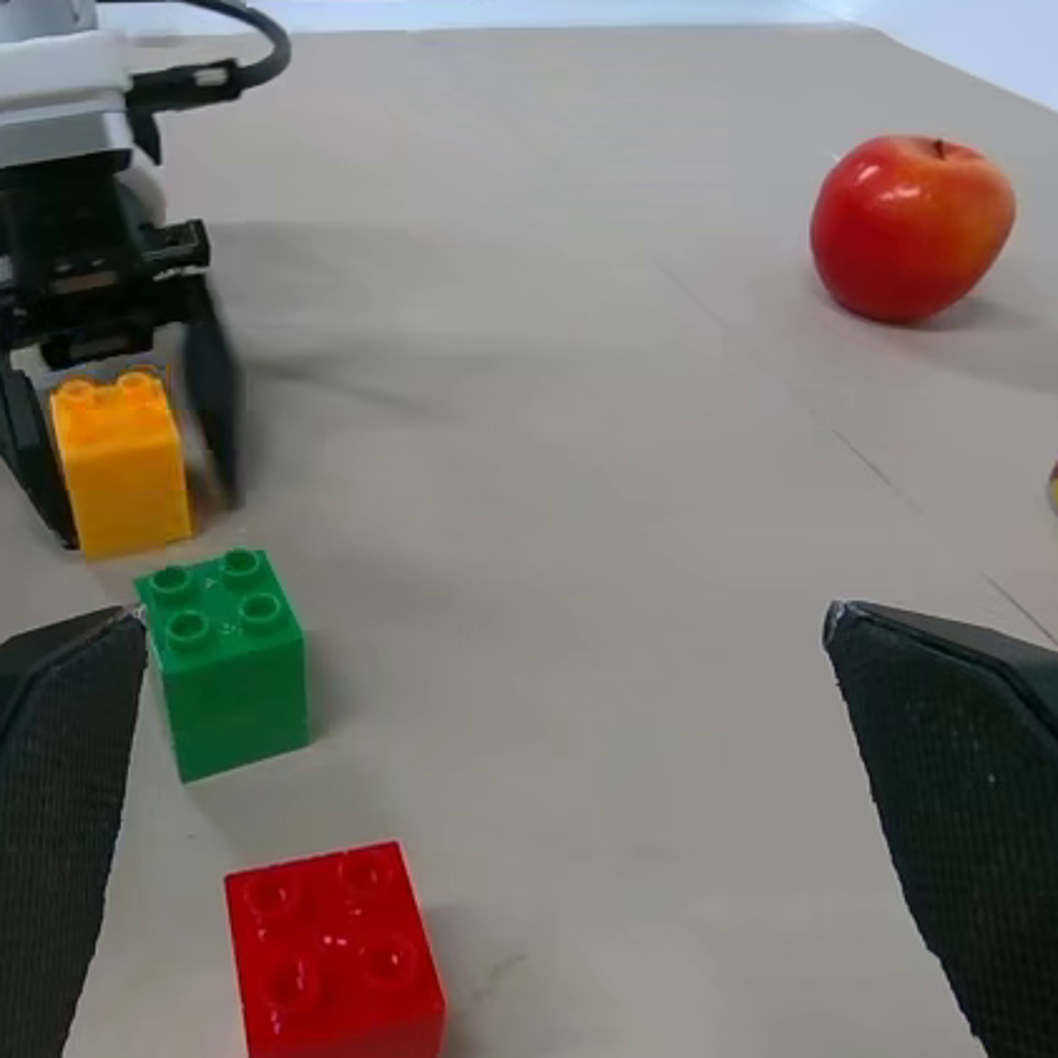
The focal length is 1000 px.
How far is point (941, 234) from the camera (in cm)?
40.3
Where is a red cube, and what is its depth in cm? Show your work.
Location: (332, 981)
Endpoints: (242, 1006), (437, 971)
Size in pixels = √((437 − 242)² + (1006 − 971)²) = 198 px
Physical size ≈ 3.3 cm
Distance = focal length × physical size ÷ size in pixels = 1000 × 3.3 ÷ 198 = 16.7 cm
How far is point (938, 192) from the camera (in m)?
0.400
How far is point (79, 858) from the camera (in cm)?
8.0
